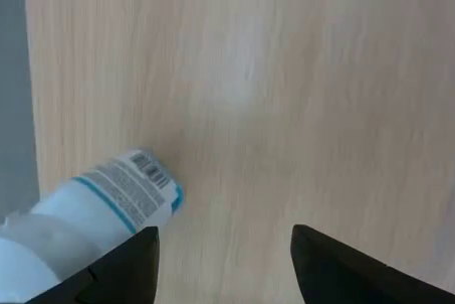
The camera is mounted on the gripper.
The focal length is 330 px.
Operator: How far in front of the tool tip does the blue-banded label at (x=130, y=191) sit along the gripper's axis, ignoring sideways offset? Answer in centimeters. Number only.
Robot: 2.6
Operator: Is the blue-banded label at (x=130, y=191) to your left, gripper-wise? Write 1 for yes and 0 for no.
Robot: 1
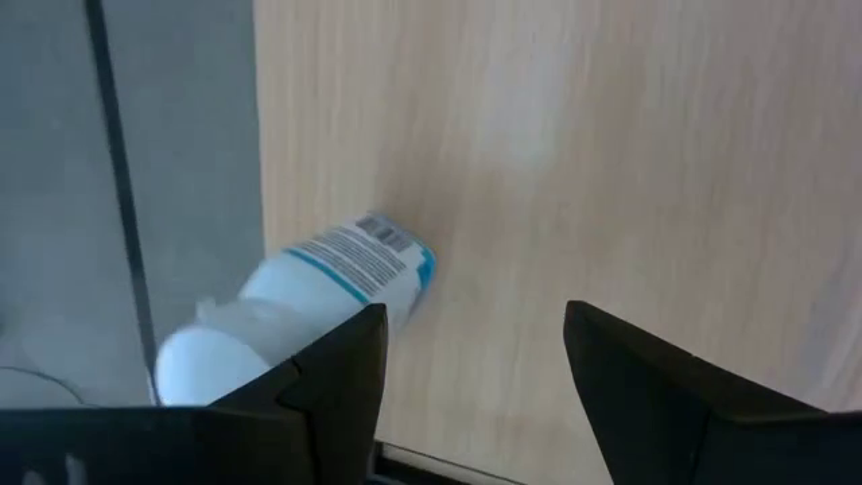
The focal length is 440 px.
Operator: How far in front of the tool tip does the blue-striped label at (x=362, y=260) sit along the gripper's axis, ignoring sideways offset? Answer in centimeters. Number only.
Robot: 2.2
Operator: Is the blue-striped label at (x=362, y=260) to your left, gripper-wise? Write 1 for yes and 0 for no.
Robot: 1
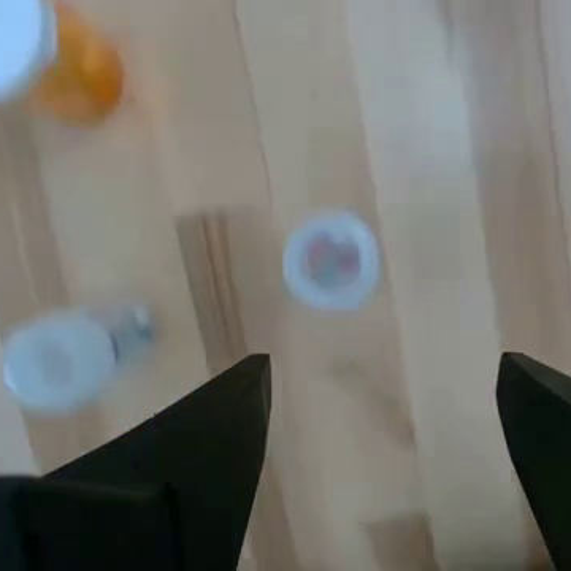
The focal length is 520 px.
Operator: How far in front of the tool tip does the orange bottle at (x=0, y=46) sit along the gripper's axis, ignoring sideways offset? Answer in centimeters. Number only.
Robot: 7.1
Operator: Is the orange bottle at (x=0, y=46) to your left, gripper-wise? Write 1 for yes and 0 for no.
Robot: 1
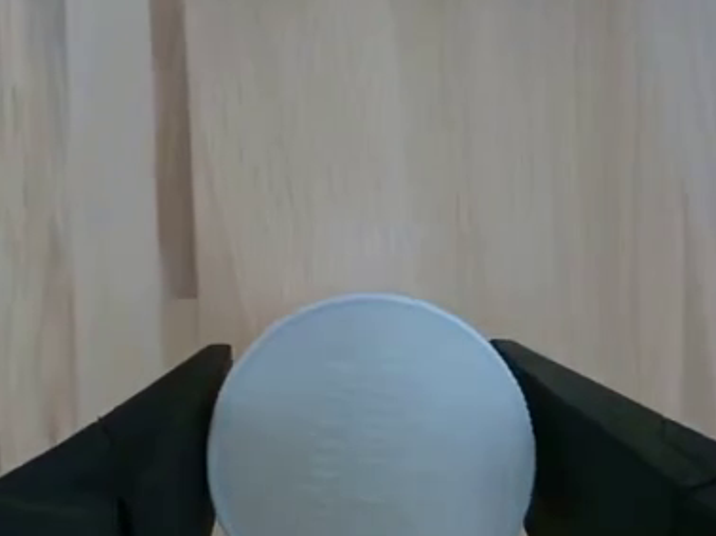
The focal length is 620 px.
Operator: Is the white cap at (x=249, y=444) to your left, gripper-wise? Write 1 for yes and 0 for no.
Robot: 1
